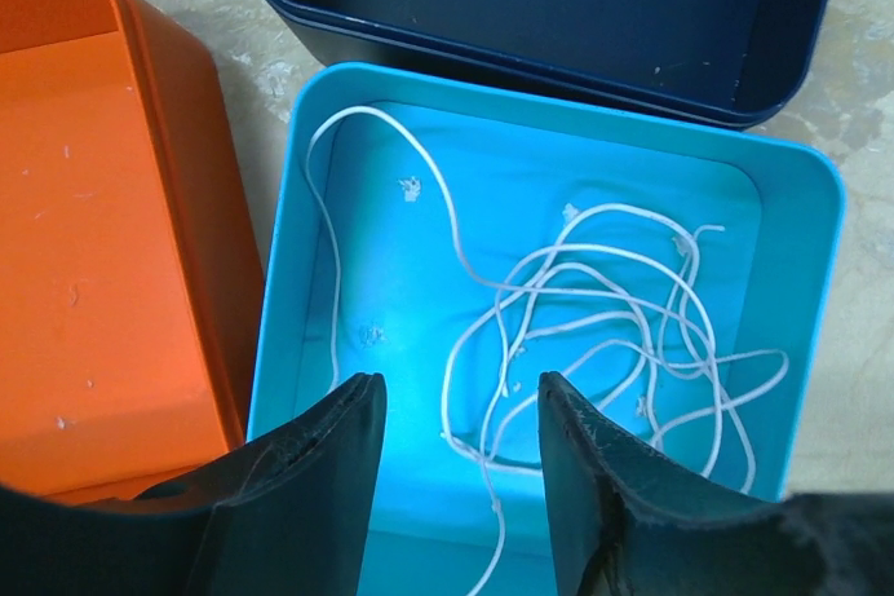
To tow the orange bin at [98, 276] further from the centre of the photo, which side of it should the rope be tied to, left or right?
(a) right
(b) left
(b)
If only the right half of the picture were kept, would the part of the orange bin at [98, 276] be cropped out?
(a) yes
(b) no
(a)
